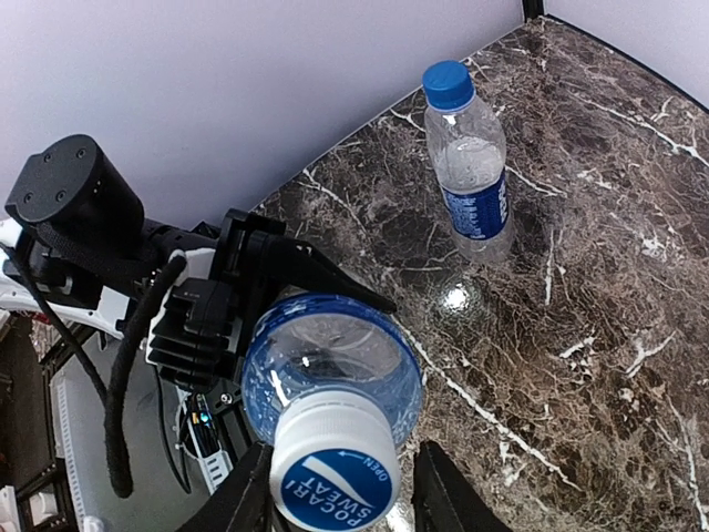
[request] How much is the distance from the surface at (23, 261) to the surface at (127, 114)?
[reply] approx. 28.9 centimetres
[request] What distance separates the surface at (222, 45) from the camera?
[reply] approx. 41.2 centimetres
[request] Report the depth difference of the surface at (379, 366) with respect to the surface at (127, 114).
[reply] approx. -29.2 centimetres
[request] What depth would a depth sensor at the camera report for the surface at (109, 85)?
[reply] approx. 37.7 centimetres
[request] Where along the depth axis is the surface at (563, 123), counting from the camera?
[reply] approx. 41.1 centimetres
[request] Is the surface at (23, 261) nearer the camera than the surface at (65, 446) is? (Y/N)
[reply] Y
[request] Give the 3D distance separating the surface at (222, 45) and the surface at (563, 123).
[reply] approx. 45.0 centimetres
